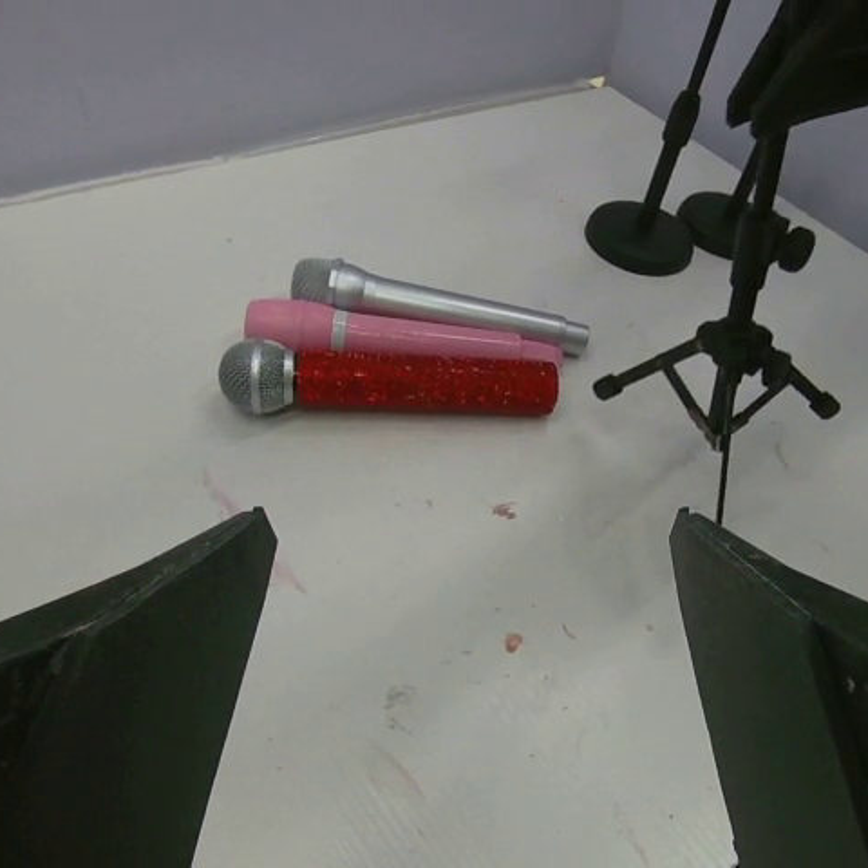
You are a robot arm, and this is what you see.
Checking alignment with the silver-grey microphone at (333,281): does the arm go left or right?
left
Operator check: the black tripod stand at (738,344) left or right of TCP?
right
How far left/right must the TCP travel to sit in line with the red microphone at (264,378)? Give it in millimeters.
left 146 millimeters
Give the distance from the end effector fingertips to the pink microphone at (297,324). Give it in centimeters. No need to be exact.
39 centimeters
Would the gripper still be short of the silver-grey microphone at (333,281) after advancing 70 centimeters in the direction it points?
no
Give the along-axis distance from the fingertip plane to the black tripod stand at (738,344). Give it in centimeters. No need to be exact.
22 centimeters
